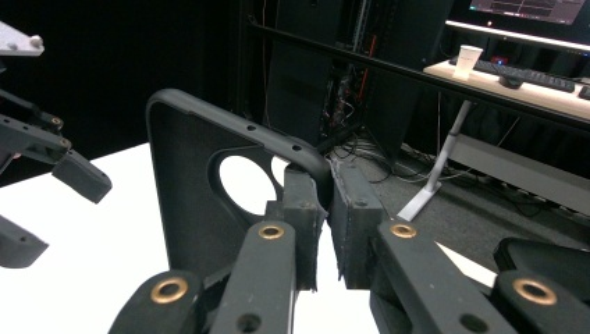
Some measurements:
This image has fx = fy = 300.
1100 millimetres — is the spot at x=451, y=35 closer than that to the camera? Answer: No.
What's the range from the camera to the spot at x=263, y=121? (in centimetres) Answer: 173.0 centimetres.
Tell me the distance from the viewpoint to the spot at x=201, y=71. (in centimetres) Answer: 158.1 centimetres.
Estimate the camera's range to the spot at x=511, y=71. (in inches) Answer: 47.5 inches.
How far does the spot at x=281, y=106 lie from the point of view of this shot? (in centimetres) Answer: 178.5 centimetres.
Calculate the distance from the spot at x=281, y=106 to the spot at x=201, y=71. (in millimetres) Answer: 484 millimetres.
